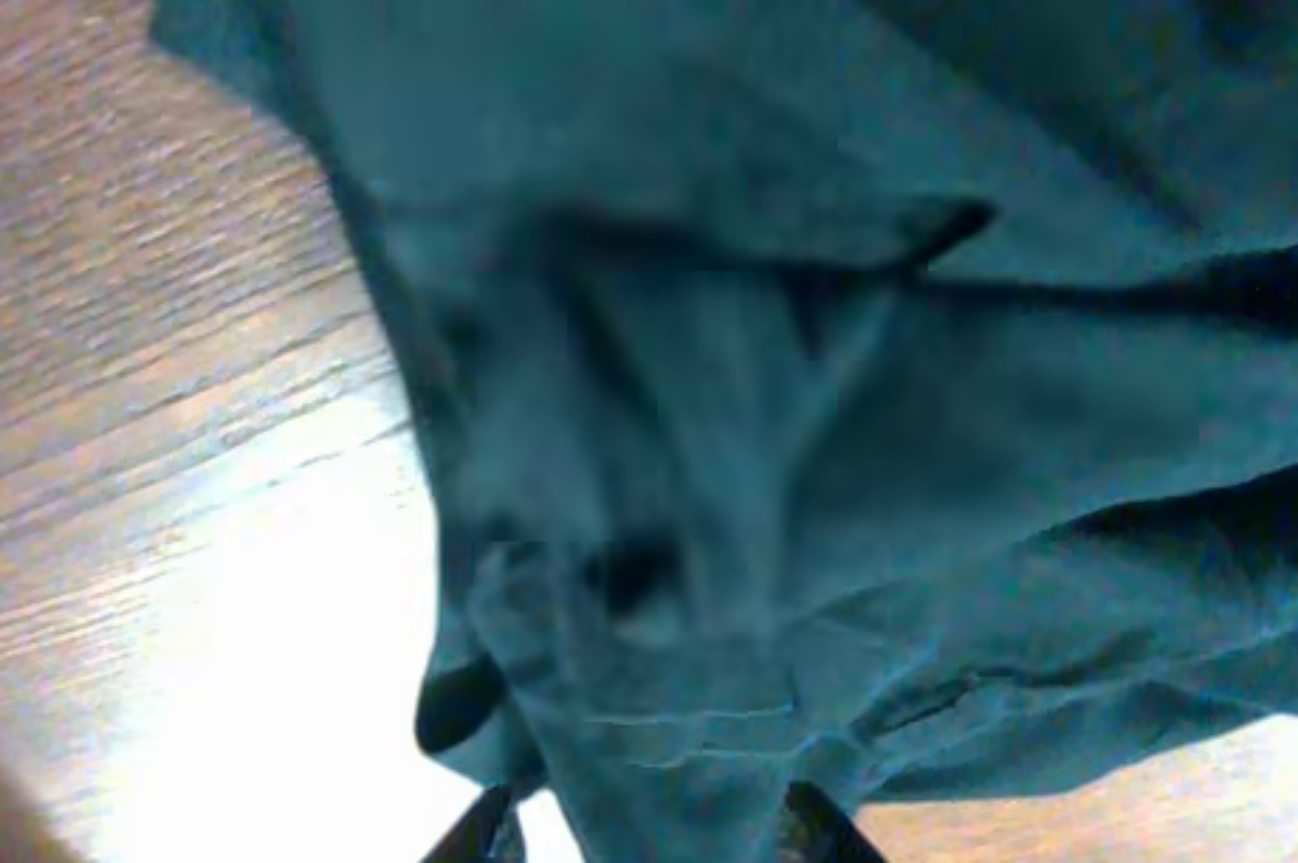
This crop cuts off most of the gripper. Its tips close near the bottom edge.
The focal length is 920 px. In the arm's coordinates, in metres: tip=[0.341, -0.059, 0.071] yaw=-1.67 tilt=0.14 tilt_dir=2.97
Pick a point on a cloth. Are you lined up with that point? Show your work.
Cloth: at (974, 334)
Going straight down, the gripper lands at: (660, 501)
Gap right in the image ≈ 0.045 m
Gap up in the image ≈ 0.028 m
Image right, in the arm's axes = (cos(yaw), sin(yaw)) = (cos(-1.67), sin(-1.67)) = (-0.099, -0.995)
Image up, in the arm's axes = (-sin(yaw), cos(yaw)) = (0.995, -0.099)
Move = gap right × image right + gap up × image up = 0.045 × (-0.099, -0.995) + 0.028 × (0.995, -0.099) = (0.023, -0.048) m
Target = tip + move = (0.341, -0.059) + (0.023, -0.048) = (0.364, -0.107) m
Length of the move = √(0.023² + (-0.048)²) = 0.053 m
Lined up (within 0.02 m)? 0.053 ≥ 0.02, so no
